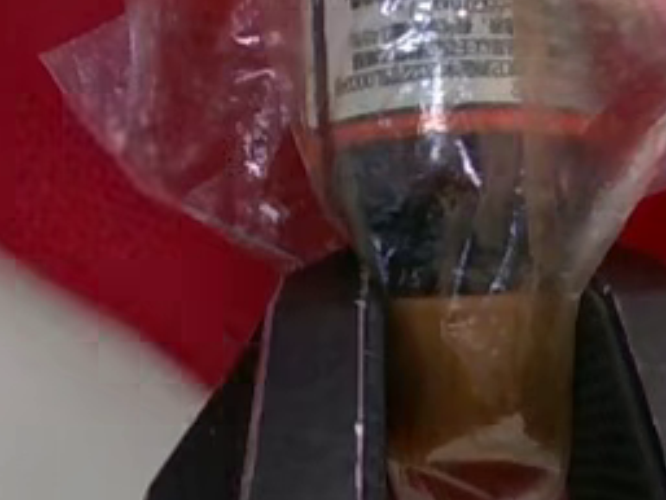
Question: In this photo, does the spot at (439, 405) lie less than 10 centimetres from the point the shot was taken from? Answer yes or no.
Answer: Yes.

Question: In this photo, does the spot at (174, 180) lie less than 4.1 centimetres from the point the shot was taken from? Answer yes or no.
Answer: No.

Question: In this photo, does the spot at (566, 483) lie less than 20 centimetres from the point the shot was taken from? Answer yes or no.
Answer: Yes.

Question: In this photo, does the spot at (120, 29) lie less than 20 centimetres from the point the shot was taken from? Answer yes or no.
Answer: Yes.

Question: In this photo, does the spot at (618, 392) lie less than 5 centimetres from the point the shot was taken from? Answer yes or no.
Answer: No.

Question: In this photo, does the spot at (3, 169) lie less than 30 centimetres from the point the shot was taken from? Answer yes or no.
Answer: Yes.

